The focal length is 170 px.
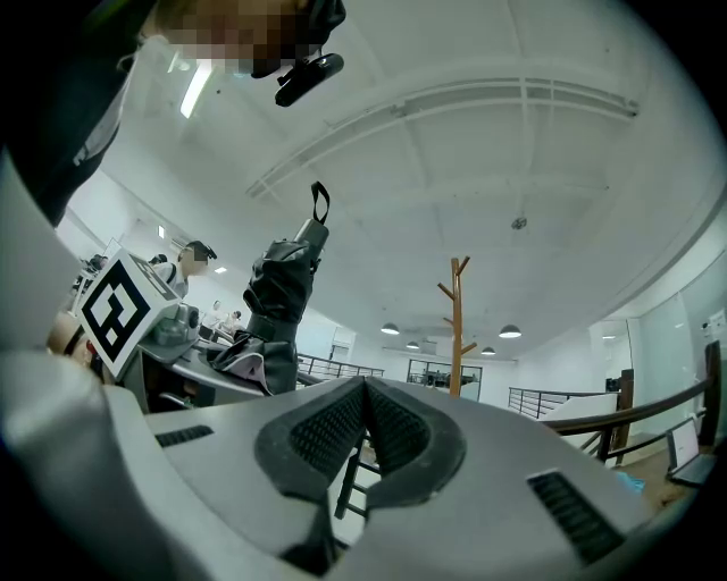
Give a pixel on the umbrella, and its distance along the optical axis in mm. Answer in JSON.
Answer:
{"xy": [278, 301], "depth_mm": 151}

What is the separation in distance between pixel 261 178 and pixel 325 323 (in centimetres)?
505.5

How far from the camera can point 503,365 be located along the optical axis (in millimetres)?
5382

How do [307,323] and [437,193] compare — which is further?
[307,323]

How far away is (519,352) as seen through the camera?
506.4cm

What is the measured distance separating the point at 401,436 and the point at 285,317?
137mm

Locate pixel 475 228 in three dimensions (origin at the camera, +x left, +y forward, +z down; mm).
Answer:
(-1814, 2458, -1024)

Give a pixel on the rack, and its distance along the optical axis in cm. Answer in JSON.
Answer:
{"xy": [457, 325], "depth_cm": 57.5}

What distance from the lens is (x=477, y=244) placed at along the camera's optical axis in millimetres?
2726

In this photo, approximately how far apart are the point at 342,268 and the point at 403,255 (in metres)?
1.619

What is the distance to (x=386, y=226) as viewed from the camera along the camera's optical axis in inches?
116.47

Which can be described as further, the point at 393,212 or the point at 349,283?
the point at 349,283

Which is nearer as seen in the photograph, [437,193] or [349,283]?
[437,193]

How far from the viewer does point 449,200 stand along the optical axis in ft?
7.173

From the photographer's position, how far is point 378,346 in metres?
6.989

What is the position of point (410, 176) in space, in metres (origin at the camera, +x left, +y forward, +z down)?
(-0.618, 2.042, -1.553)

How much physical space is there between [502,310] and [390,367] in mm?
4714

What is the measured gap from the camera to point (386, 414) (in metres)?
0.080

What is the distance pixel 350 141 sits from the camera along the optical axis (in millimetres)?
1671
